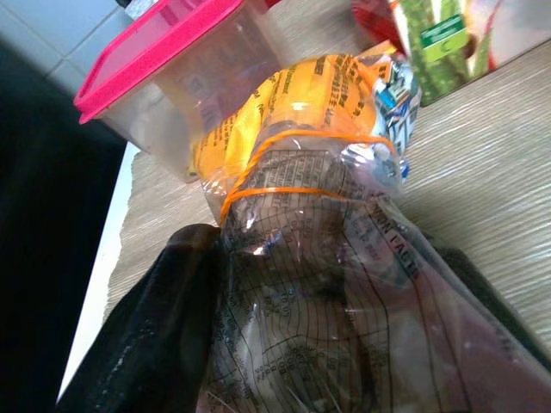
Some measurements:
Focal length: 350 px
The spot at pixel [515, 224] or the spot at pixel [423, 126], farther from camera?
the spot at pixel [423, 126]
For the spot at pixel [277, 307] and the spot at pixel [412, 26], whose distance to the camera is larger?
the spot at pixel [412, 26]
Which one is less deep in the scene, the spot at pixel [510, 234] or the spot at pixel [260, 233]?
the spot at pixel [260, 233]
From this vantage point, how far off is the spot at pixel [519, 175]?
0.107 metres
